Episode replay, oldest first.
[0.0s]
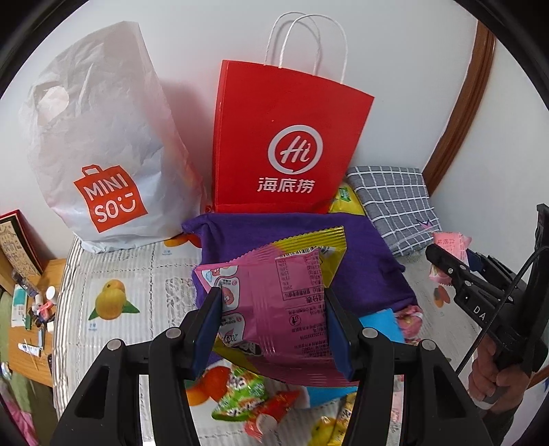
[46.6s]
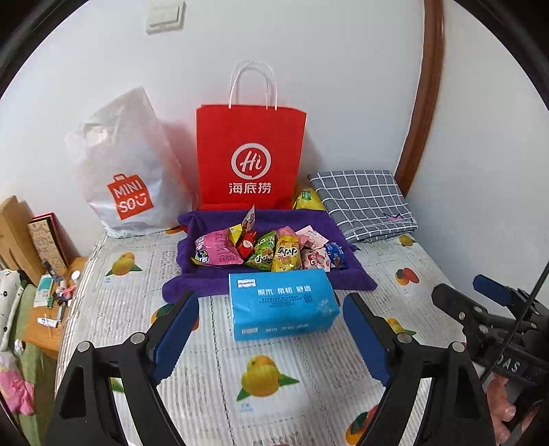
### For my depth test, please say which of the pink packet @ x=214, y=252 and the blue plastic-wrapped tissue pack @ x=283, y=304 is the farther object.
pink packet

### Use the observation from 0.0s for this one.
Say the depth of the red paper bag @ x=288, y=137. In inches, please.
10.5

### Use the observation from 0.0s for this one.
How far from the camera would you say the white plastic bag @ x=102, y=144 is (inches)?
6.0

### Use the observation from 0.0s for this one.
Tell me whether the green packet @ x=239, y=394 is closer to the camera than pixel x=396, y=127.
Yes

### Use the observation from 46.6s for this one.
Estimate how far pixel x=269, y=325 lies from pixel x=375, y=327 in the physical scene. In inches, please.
8.3

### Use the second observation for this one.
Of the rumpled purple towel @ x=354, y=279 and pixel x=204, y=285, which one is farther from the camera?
rumpled purple towel @ x=354, y=279

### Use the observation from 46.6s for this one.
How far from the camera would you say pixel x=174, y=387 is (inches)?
8.2

